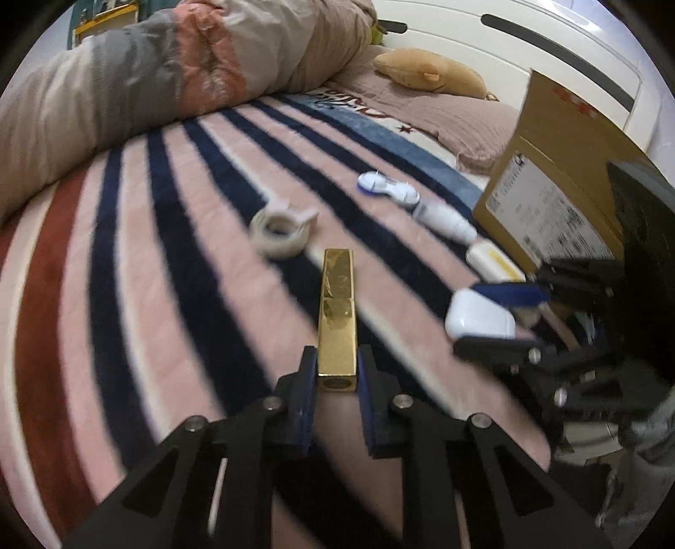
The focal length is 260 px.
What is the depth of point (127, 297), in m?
0.131
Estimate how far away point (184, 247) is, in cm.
16.4
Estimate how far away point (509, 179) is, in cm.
18.7
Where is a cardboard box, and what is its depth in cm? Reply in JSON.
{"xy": [547, 201], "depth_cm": 16.0}
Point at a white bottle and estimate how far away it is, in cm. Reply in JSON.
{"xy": [437, 216], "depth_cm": 20.9}
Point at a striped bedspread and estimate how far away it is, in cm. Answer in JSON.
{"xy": [144, 315], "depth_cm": 12.7}
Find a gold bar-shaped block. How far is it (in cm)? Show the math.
Position in the image: (338, 311)
Opposite edges: (319, 319), (355, 320)
Size in the image = √((355 - 319)² + (320 - 319)²) = 36 px
Actual size ≈ 1.9 cm
Distance from the camera = focal length × actual size / size in the image = 260 × 1.9 / 36 = 13.7 cm
